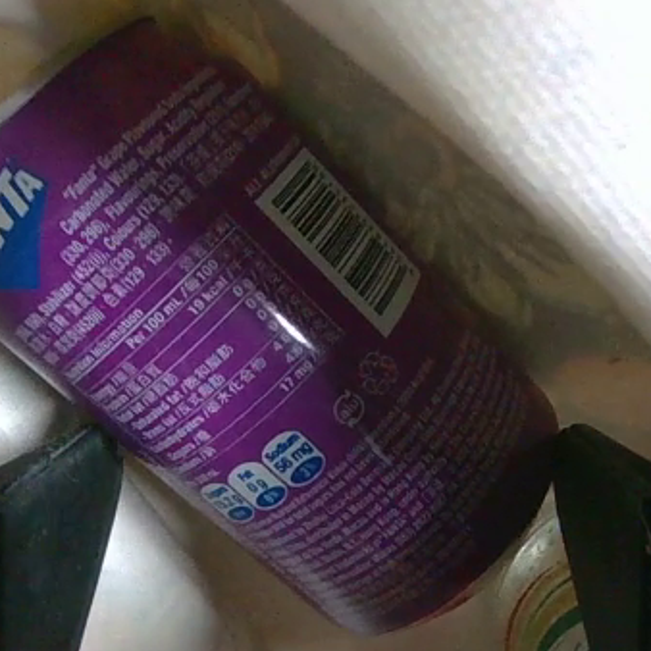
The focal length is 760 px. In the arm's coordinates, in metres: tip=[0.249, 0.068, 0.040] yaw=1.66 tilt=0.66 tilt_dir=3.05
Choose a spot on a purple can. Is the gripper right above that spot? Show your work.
Purple can: at (170, 253)
Where the gripper would land: (347, 430)
Gap right in the image ~ -0.030 m
Gap up in the image ~ 0.038 m
Image right, in the arm's axes = (cos(yaw), sin(yaw)) = (cos(1.66), sin(1.66)) = (-0.089, 0.996)
Image up, in the arm's axes = (-sin(yaw), cos(yaw)) = (-0.996, -0.089)
Move = gap right * image right + gap up * image up = -0.030 * (-0.089, 0.996) + 0.038 * (-0.996, -0.089) = (-0.035, -0.033) m
New position = tip + move = (0.249, 0.068) + (-0.035, -0.033) = (0.214, 0.035) m
Length of the move = sqrt((-0.035)**2 + (-0.033)**2) = 0.048 m
Lined up (within 0.02 m)? 0.048 >= 0.02, so no
